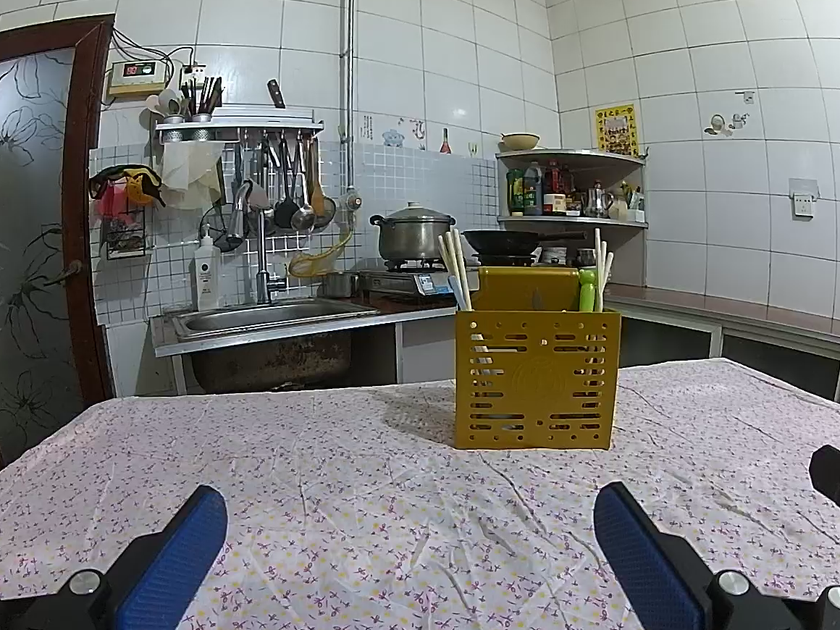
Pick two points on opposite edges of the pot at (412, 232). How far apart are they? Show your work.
Physical size ≈ 26.3 cm
Opposite edges: (378, 245), (454, 223)
Size in the image = √((454 − 378)² + (245 − 223)²) = 79 px
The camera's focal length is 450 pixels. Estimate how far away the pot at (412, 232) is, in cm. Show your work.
Depth = focal length × physical size ÷ size in the image = 450 × 26.3 ÷ 79 = 149.8 cm
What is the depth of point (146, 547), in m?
0.075
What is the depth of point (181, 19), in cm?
108.5
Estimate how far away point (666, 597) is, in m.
0.067
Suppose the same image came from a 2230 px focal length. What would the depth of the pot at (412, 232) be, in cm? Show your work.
Depth = focal length × physical size ÷ size in the image = 2230 × 26.3 ÷ 79 = 742.4 cm
